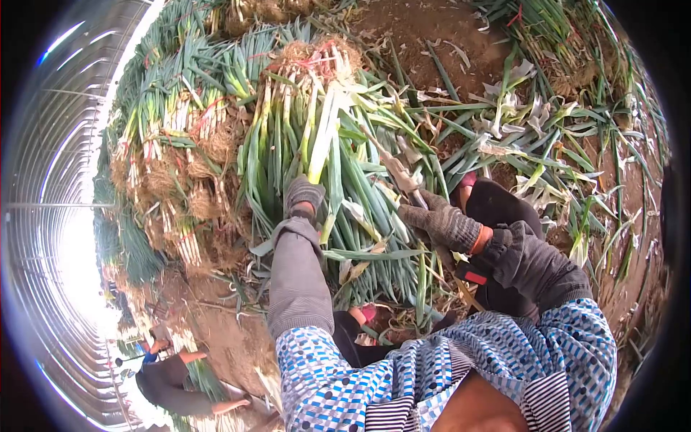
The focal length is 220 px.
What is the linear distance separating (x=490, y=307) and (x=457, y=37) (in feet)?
3.425

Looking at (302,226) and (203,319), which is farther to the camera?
(203,319)

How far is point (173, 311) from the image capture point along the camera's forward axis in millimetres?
1461

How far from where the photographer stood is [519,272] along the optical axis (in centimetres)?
23.9

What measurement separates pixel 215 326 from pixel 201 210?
0.960m

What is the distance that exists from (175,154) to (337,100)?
0.734 m

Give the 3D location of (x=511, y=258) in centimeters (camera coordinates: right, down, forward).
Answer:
(24.0, 6.2, 24.2)

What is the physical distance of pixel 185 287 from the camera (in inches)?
54.30

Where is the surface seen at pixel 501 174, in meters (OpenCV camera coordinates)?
(0.583, -0.147, 0.645)

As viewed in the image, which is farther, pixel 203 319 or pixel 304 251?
pixel 203 319

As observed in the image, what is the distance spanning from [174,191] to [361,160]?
36.20 inches

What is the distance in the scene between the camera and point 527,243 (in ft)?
0.797

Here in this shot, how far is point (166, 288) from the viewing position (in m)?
1.531

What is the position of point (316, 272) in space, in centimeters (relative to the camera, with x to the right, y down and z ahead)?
(-4.5, 10.2, 37.9)

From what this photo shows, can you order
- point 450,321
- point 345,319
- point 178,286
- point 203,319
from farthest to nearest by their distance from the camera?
point 178,286 → point 203,319 → point 345,319 → point 450,321

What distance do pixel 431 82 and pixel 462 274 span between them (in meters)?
0.774

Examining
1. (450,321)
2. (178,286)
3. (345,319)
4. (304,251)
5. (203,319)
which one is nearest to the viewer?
(304,251)

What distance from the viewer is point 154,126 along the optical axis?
27.37 inches

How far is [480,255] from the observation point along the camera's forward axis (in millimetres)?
279

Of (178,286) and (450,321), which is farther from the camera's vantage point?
(178,286)

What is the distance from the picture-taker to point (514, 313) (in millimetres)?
332

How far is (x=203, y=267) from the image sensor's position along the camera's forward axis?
1.057 meters

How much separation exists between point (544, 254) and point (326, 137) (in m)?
0.544
